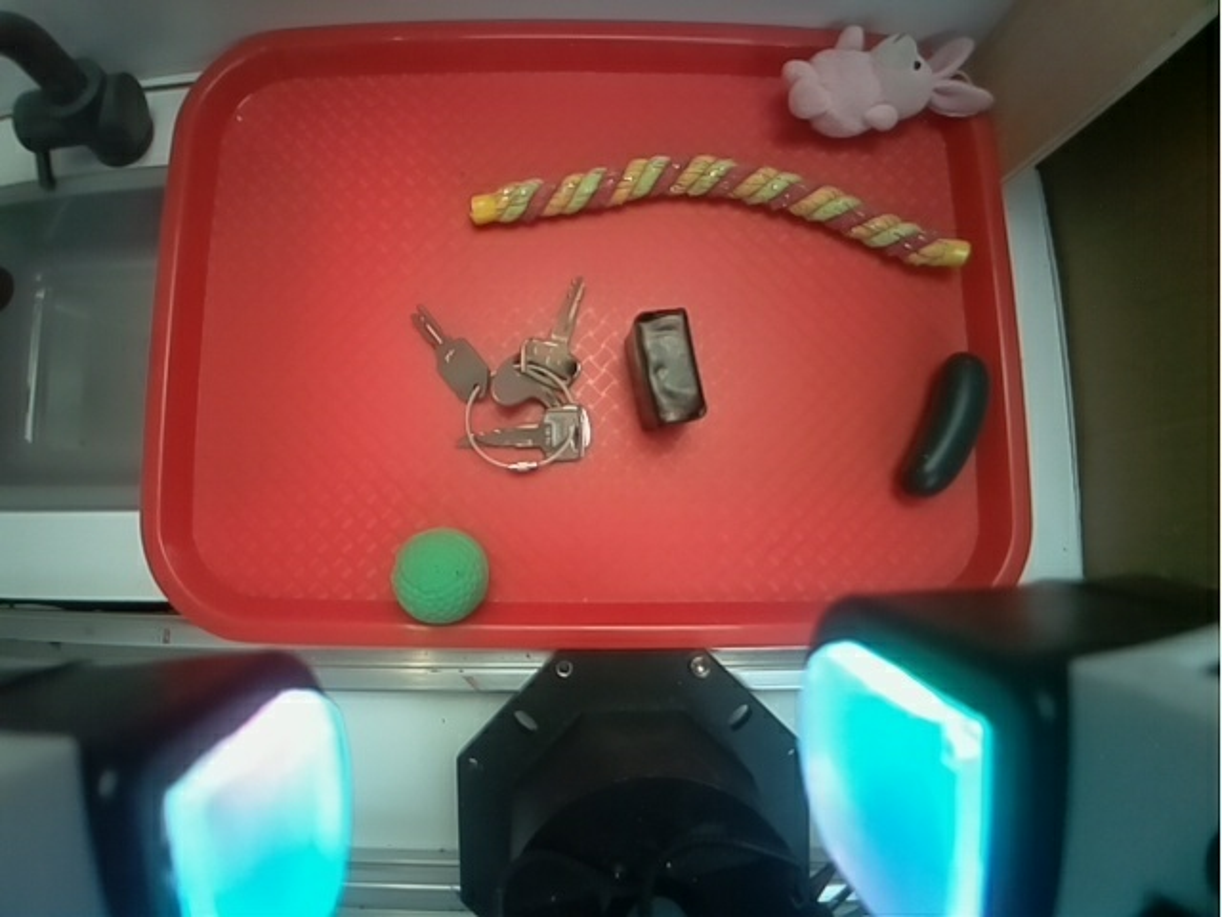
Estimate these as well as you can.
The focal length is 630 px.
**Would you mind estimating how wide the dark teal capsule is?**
0.025 m

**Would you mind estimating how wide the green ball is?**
0.041 m

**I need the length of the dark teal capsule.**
0.070 m

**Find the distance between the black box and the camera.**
0.263 m

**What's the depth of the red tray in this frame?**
0.308 m

